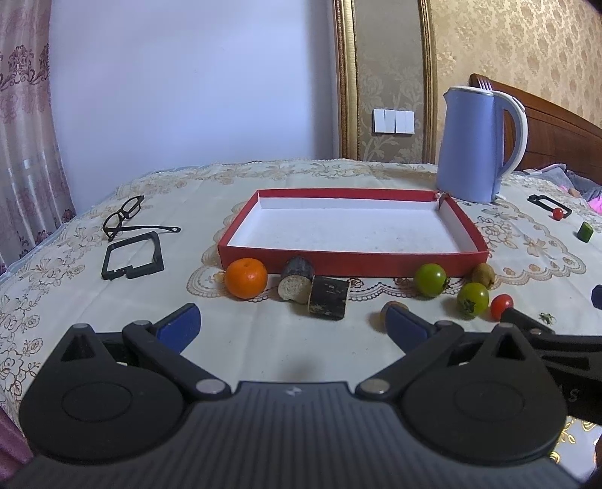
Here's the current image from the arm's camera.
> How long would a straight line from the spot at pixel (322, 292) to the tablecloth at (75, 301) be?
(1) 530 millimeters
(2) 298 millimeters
(2)
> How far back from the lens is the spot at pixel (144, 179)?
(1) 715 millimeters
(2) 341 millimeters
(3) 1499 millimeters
(1)
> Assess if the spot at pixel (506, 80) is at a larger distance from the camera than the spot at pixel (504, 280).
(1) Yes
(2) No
(1)
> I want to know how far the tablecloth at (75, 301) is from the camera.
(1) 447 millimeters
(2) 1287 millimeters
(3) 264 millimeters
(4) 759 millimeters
(3)
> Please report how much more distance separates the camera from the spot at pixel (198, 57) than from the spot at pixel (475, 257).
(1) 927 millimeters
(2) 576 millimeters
(2)
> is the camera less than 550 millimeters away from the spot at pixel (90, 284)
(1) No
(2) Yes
(2)
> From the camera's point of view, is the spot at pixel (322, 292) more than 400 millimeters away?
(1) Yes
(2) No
(2)
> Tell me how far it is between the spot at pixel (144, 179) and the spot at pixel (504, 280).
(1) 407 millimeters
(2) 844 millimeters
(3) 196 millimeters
(2)
